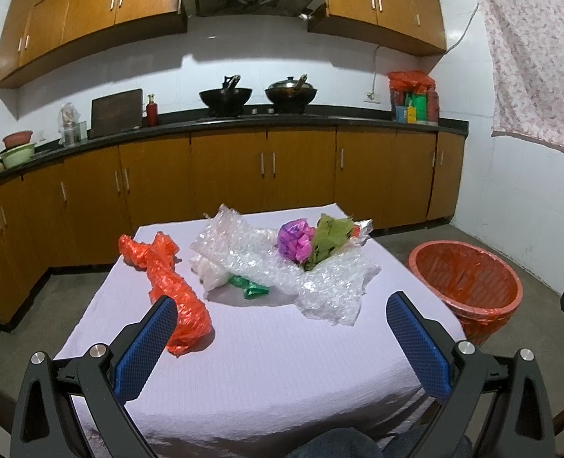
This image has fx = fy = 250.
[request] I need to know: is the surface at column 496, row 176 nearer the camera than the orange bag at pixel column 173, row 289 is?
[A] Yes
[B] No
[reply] [B] No
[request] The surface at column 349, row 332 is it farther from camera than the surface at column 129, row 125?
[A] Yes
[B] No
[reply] [B] No
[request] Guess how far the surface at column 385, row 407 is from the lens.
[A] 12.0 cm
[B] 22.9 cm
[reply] [B] 22.9 cm
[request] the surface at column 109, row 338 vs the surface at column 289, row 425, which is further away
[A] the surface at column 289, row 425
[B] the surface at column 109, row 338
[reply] [B] the surface at column 109, row 338
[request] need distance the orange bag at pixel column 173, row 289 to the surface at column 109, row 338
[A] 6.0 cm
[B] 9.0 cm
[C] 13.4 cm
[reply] [C] 13.4 cm
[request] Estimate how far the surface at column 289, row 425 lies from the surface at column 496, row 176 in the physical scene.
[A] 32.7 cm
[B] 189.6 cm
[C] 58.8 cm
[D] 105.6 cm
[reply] [B] 189.6 cm
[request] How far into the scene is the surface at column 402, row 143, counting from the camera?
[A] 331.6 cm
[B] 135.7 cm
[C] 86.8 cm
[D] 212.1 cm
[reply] [B] 135.7 cm
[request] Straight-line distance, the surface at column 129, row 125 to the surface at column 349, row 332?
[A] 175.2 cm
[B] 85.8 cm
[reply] [A] 175.2 cm
